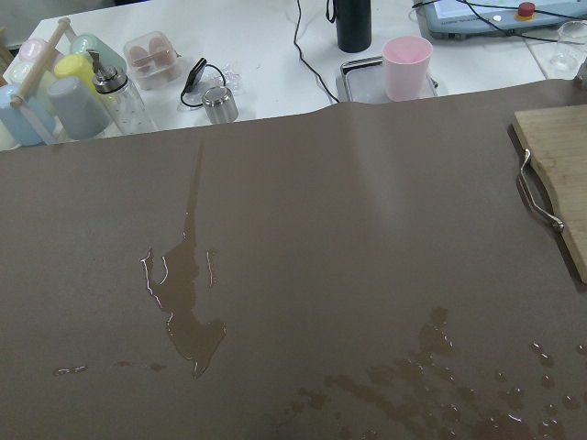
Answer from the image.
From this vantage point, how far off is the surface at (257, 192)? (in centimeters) 55.2 centimeters
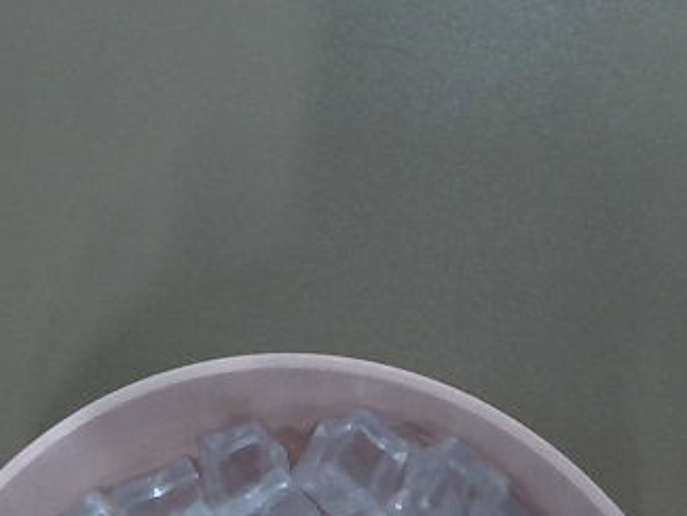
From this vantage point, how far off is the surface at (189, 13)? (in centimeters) 35.8 centimeters
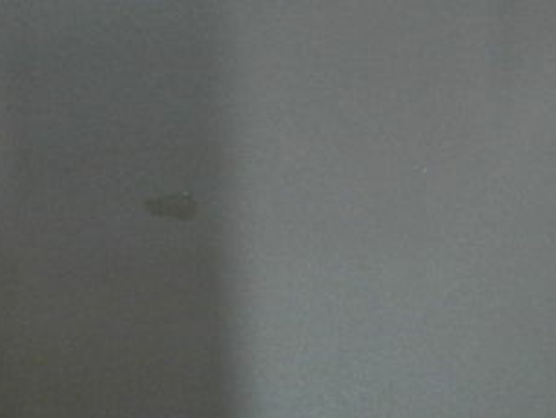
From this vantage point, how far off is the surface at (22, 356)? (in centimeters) 38.1 centimeters
